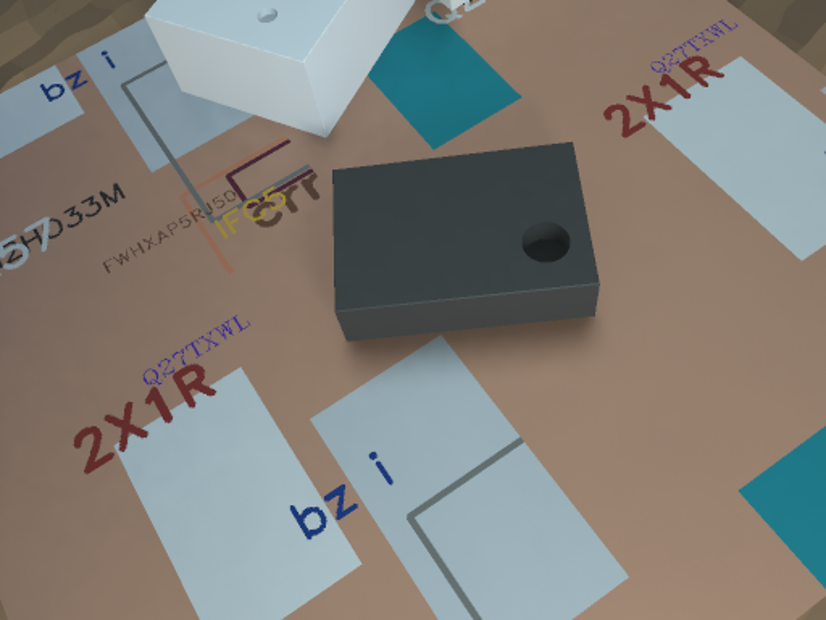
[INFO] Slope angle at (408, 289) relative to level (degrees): 0
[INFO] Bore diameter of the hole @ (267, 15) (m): 0.01
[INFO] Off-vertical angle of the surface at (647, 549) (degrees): 90
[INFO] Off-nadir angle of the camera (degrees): 29
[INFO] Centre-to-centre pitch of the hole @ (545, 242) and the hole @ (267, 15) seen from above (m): 0.17
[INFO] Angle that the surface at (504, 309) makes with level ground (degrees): 90
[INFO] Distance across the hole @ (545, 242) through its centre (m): 0.02
